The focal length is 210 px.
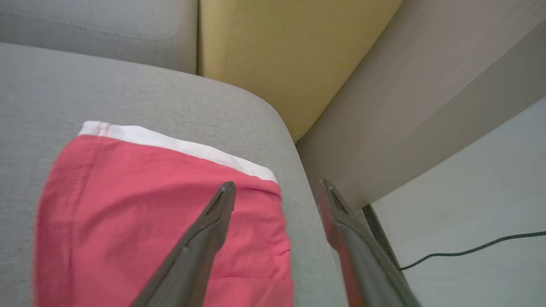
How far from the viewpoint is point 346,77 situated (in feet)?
1.455

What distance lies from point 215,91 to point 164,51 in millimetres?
162

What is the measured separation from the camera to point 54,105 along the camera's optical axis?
0.193m

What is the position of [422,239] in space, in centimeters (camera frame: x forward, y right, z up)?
(61.0, 44.0, -20.6)

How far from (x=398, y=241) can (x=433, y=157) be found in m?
0.342

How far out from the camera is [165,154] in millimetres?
206

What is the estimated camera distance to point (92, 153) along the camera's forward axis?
0.179 meters

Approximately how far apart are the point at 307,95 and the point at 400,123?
19.8 centimetres

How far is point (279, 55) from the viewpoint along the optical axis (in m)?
0.376

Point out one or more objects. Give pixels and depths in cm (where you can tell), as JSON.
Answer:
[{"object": "beige wall panel", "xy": [405, 97], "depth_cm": 40.6}, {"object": "black cable", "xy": [470, 251]}, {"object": "garment", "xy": [149, 212], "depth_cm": 17.1}, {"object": "grey cushion", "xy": [127, 94], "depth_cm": 24.2}]

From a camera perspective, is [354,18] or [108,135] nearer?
[108,135]

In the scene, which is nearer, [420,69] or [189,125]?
[189,125]

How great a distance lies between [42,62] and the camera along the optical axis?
0.221 m

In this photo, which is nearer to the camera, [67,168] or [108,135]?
[67,168]

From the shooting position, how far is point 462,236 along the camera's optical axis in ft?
1.714

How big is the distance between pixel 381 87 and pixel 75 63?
519 mm

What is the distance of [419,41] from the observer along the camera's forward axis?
15.03 inches

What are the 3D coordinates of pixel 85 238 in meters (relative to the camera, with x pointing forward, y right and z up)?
(0.145, -0.134, -0.049)
